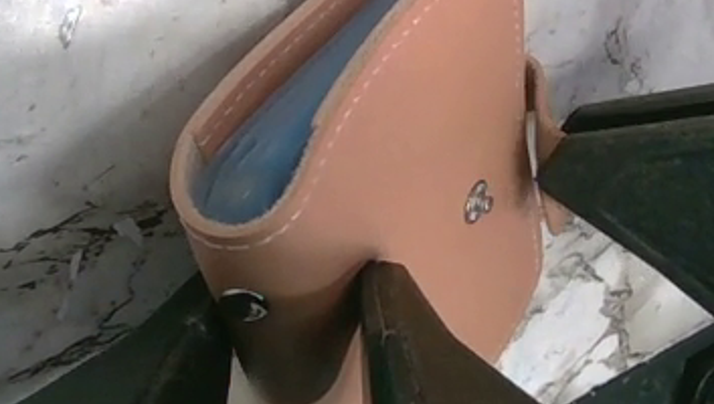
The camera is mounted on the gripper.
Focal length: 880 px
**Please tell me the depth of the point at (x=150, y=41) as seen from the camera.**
approximately 0.126 metres

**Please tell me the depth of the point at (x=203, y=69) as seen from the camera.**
approximately 0.134 metres

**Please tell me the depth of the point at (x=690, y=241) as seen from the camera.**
approximately 0.166 metres

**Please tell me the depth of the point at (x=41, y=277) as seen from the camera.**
approximately 0.130 metres

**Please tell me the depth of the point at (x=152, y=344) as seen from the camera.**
approximately 0.101 metres

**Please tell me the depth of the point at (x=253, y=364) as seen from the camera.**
approximately 0.141 metres

